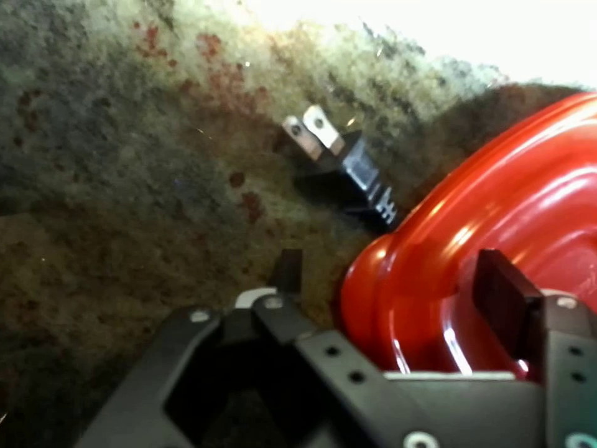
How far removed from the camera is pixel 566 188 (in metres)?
0.173

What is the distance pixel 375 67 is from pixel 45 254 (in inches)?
5.27

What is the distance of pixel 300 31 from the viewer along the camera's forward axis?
0.163m

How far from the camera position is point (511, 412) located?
8.6 cm

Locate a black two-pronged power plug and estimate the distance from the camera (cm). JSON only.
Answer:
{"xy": [362, 173], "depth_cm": 14.9}

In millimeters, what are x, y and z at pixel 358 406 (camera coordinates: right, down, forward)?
(10, 31, 77)

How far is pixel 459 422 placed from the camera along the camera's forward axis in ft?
0.273

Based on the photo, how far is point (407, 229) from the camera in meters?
0.160

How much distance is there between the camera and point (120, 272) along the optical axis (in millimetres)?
160

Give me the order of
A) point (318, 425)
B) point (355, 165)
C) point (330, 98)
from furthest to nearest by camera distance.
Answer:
1. point (330, 98)
2. point (355, 165)
3. point (318, 425)

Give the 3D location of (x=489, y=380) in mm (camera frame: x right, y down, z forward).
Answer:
(40, 33, 95)

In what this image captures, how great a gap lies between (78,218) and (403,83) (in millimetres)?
126

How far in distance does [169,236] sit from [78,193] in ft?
0.109

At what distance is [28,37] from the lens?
15.0cm

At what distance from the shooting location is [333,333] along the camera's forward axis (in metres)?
0.101

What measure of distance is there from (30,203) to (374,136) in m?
0.122

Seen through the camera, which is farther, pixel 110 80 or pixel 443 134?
pixel 443 134

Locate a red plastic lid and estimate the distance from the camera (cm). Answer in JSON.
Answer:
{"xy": [578, 192], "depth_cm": 17.4}

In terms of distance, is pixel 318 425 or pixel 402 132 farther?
pixel 402 132
